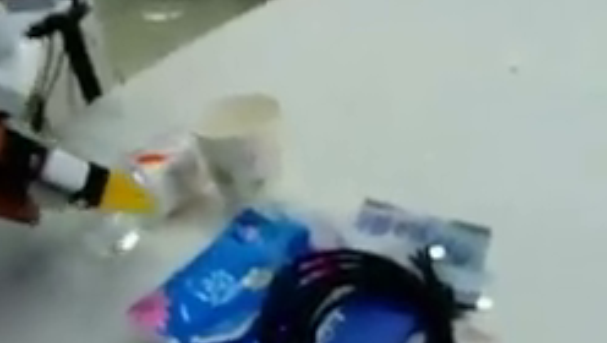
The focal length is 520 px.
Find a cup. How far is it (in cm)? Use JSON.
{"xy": [223, 138], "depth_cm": 35.7}
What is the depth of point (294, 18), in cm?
82.2
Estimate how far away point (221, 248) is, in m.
0.343
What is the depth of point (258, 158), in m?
0.374
